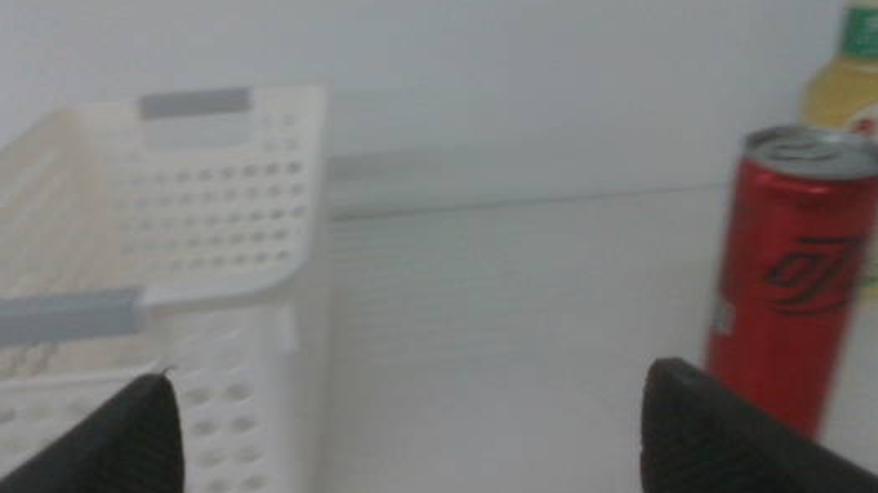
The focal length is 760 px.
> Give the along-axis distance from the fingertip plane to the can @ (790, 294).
It's 0.178 m.
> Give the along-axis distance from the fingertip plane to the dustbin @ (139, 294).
It's 0.128 m.
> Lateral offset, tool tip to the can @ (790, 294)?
Something like 0.159 m right.
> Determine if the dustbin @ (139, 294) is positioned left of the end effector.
Yep
